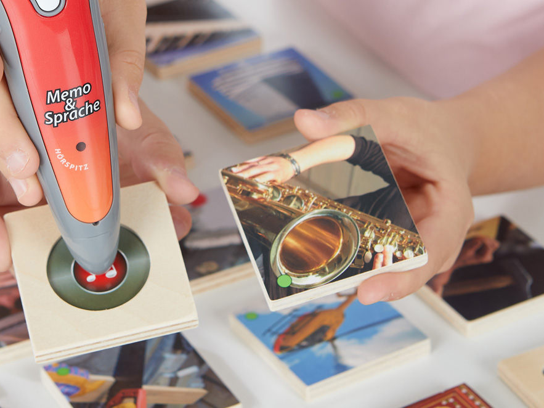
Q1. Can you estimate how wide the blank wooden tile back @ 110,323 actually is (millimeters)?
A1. 59 mm

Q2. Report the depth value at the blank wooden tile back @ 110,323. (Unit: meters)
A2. 0.432 m

